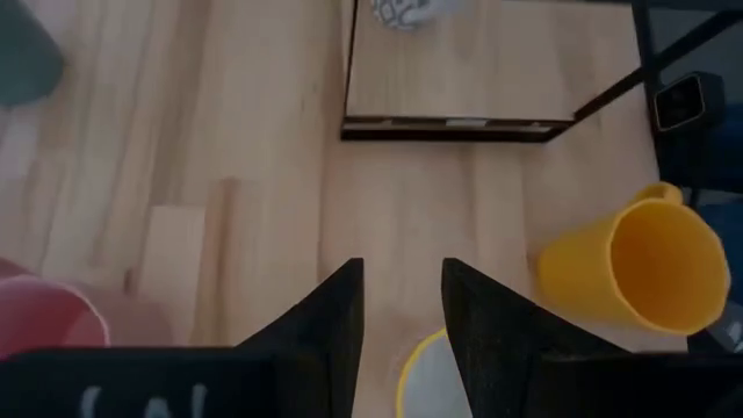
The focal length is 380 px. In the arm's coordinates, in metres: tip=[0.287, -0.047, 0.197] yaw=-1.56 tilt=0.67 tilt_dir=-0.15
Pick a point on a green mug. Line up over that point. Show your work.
Green mug: pixel (31, 62)
Going straight down, the gripper lands at: (355, 312)
Gap right in the image ≈ -0.255 m
Gap up in the image ≈ 0.182 m
Image right, in the arm's axes = (cos(yaw), sin(yaw)) = (cos(-1.56), sin(-1.56)) = (0.011, -1.000)
Image up, in the arm's axes = (-sin(yaw), cos(yaw)) = (1.000, 0.011)
Move = gap right × image right + gap up × image up = -0.255 × (0.011, -1.000) + 0.182 × (1.000, 0.011) = (0.179, 0.257) m
Target = tip + move = (0.287, -0.047) + (0.179, 0.257) = (0.466, 0.210) m
Length of the move = √(0.179² + 0.257²) = 0.313 m
Lined up already (within 0.02 m)? 0.313 ≥ 0.02, so no
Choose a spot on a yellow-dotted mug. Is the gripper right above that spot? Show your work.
Yellow-dotted mug: pixel (633, 271)
Going straight down, the gripper lands at: (355, 312)
Gap right in the image ≈ 0.219 m
Gap up in the image ≈ 0.030 m
Image right, in the arm's axes = (cos(yaw), sin(yaw)) = (cos(-1.56), sin(-1.56)) = (0.011, -1.000)
Image up, in the arm's axes = (-sin(yaw), cos(yaw)) = (1.000, 0.011)
Move = gap right × image right + gap up × image up = 0.219 × (0.011, -1.000) + 0.030 × (1.000, 0.011) = (0.032, -0.219) m
Target = tip + move = (0.287, -0.047) + (0.032, -0.219) = (0.319, -0.266) m
Length of the move = √(0.032² + (-0.219)²) = 0.221 m
Lined up (within 0.02 m)? 0.221 ≥ 0.02, so no
